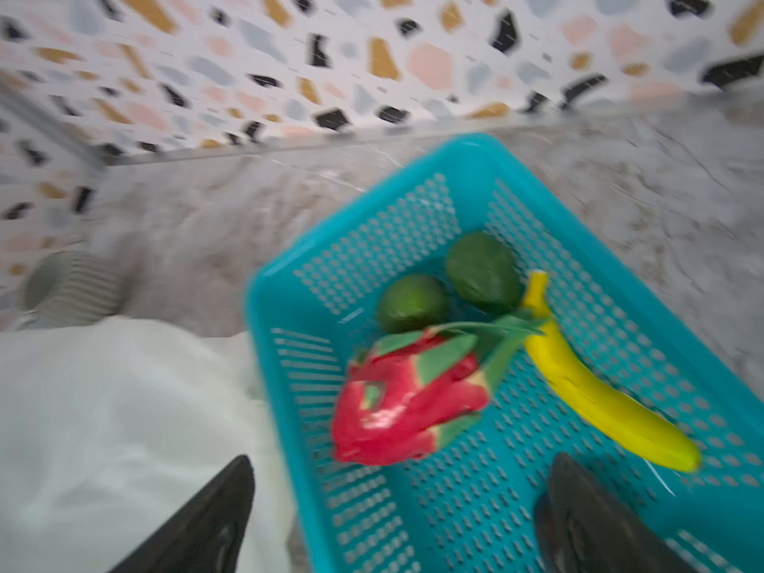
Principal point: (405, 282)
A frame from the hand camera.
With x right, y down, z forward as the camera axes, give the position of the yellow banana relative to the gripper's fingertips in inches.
(6.5, 1.7, 4.8)
